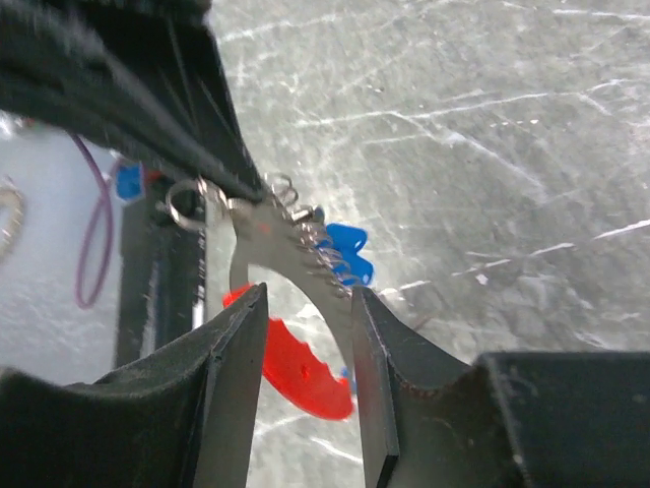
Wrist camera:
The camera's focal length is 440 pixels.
**How distant is the red clip @ (296,373) from the gripper fingertips in cm? Return JSON.**
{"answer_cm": 5.8}

